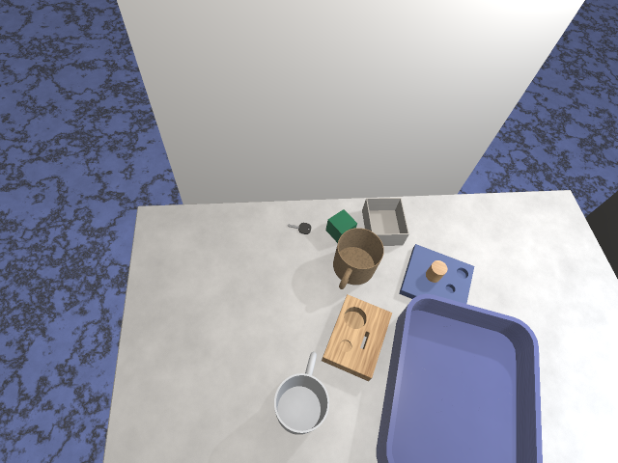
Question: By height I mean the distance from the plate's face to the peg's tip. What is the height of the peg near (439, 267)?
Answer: 3.3 centimeters

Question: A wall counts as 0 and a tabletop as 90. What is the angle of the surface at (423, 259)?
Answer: 90 deg

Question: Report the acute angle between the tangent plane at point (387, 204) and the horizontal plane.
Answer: 89 deg

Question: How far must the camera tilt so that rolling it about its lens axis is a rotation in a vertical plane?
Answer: 59 deg

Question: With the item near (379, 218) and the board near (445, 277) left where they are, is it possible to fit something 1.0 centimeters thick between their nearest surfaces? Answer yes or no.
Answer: yes

